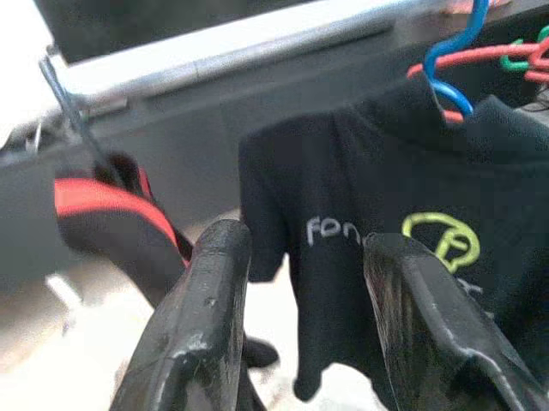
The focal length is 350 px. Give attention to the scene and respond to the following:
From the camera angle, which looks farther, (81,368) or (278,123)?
(81,368)

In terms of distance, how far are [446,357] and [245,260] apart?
0.150ft

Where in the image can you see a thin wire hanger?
(73,111)

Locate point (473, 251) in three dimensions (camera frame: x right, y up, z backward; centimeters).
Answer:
(16.7, -3.6, -29.4)

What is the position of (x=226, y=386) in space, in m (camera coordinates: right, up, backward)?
(-0.009, -0.033, -0.064)

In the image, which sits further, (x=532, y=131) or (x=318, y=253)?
(x=318, y=253)

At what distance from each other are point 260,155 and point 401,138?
0.491 feet

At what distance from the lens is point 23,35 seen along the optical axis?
93.9 centimetres

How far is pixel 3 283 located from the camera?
0.846 metres

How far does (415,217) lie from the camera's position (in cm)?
30.6

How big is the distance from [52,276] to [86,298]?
0.236 m

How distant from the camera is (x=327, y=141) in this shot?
32.1 centimetres

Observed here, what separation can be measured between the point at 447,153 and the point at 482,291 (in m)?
0.138

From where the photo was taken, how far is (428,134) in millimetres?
258

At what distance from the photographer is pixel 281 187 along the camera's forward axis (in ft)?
1.244

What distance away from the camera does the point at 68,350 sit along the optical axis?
95.0 cm

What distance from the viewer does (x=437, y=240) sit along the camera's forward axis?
0.306 meters

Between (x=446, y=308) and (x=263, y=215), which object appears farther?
(x=263, y=215)
